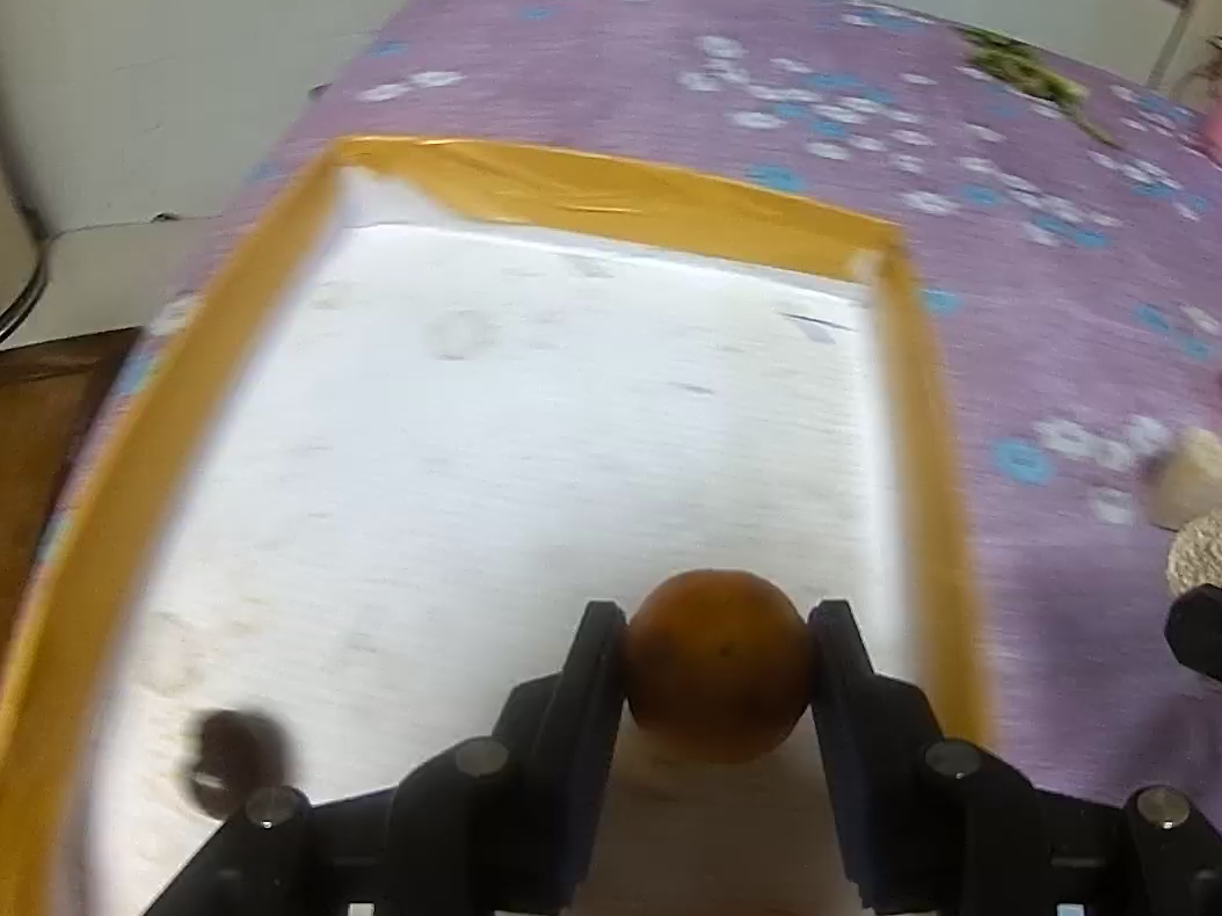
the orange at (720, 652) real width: 3 centimeters
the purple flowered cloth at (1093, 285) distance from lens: 34 centimeters
